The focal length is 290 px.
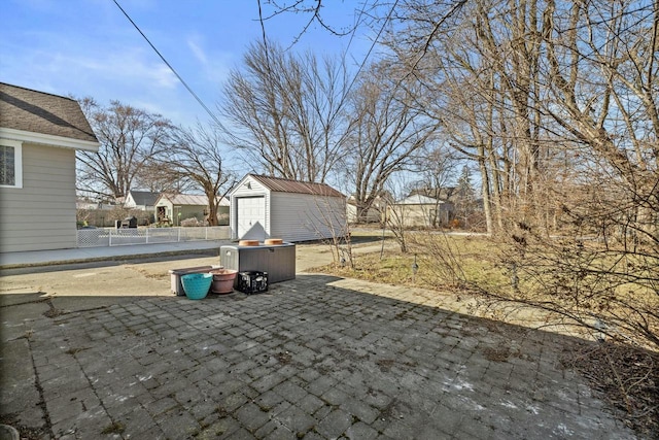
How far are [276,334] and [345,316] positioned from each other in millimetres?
1031

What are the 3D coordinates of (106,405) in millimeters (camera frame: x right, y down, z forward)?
(-1538, 1279, 1991)

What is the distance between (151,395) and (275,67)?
19.5m

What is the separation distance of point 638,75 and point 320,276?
17.8ft

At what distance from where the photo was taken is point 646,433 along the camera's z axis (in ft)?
6.14

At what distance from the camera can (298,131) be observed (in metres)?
19.9

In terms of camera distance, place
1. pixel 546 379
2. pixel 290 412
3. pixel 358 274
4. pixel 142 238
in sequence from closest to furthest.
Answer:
pixel 290 412 → pixel 546 379 → pixel 358 274 → pixel 142 238

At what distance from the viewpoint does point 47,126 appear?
7883 mm

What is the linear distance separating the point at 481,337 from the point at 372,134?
1920cm

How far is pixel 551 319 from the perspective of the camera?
378 cm

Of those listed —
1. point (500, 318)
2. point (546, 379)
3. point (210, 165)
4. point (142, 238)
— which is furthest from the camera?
point (210, 165)

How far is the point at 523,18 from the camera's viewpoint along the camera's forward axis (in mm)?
3330

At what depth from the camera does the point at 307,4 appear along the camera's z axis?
7.65 ft

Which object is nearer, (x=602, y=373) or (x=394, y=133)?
(x=602, y=373)

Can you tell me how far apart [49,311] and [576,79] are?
6.57 metres

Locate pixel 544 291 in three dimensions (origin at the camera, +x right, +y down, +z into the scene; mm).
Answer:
(2052, 679, 2758)

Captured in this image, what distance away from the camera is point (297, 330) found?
3.38 metres

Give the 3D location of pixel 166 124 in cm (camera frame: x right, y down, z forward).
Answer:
(-1053, -618, 1862)

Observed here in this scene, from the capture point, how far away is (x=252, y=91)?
736 inches

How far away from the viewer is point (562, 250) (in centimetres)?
262

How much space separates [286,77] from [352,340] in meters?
19.0

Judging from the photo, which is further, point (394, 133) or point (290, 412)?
point (394, 133)

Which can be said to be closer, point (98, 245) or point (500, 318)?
point (500, 318)
